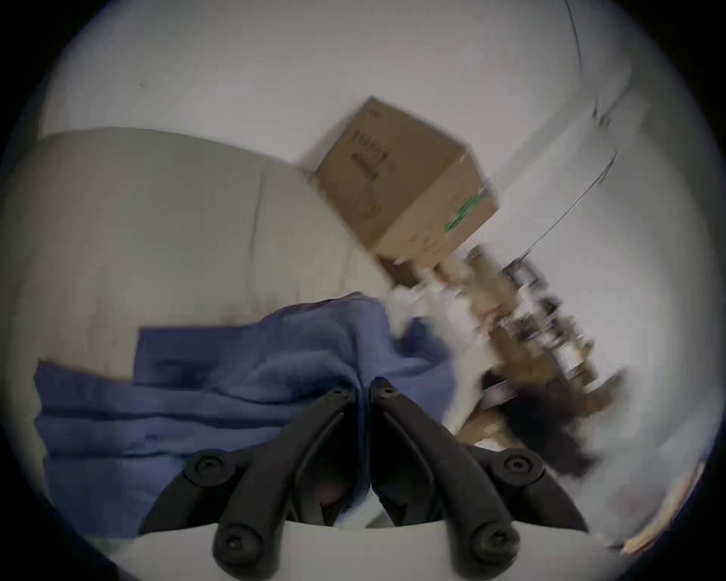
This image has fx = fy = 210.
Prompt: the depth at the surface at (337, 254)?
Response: Its depth is about 0.576 m.

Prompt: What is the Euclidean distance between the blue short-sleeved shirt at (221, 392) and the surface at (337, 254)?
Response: Estimated: 0.454 m.

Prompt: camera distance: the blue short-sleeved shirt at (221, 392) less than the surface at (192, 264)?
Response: yes

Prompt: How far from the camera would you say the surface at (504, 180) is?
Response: Estimated at 1.502 m.

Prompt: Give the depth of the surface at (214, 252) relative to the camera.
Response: Roughly 0.323 m from the viewpoint.

